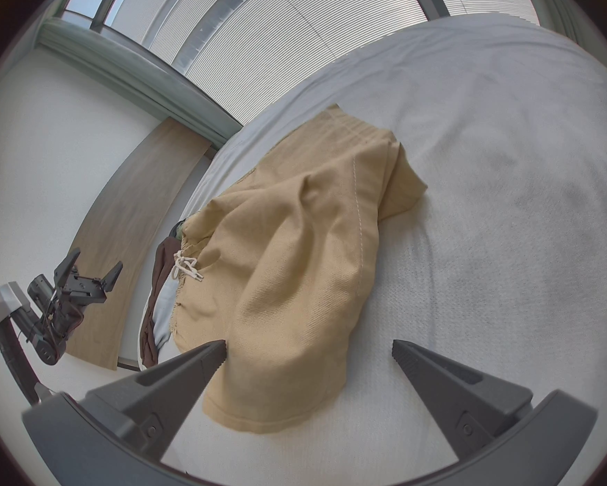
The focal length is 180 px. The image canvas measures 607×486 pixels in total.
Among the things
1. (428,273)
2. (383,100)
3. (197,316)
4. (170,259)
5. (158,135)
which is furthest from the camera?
(158,135)

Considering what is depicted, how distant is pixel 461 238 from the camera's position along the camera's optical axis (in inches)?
3.36

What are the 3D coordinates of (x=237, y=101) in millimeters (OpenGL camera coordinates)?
(-443, 946, -995)

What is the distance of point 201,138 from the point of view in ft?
3.666

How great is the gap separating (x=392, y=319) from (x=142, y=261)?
1.071 metres

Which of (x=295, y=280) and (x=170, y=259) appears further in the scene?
(x=170, y=259)

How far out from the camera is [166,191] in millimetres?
897

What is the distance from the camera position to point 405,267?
10.3cm

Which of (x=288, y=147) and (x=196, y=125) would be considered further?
(x=196, y=125)

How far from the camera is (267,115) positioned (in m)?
0.721

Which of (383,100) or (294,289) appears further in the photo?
(383,100)

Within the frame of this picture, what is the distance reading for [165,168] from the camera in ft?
2.976

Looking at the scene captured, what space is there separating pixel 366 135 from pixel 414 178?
107mm

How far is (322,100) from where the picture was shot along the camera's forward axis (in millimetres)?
348

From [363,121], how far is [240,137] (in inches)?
34.54

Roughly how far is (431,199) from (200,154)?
1407 millimetres

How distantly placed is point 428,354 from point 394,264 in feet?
0.198

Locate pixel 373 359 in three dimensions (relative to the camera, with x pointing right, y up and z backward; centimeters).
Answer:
(4.2, -6.9, -9.0)

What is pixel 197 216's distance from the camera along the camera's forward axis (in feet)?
0.938

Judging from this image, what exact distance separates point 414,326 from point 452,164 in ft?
0.391

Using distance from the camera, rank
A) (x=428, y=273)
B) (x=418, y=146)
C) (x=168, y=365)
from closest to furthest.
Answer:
(x=168, y=365) < (x=428, y=273) < (x=418, y=146)

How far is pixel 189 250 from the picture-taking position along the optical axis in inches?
13.90

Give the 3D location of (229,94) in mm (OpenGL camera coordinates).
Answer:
(-489, 980, -950)
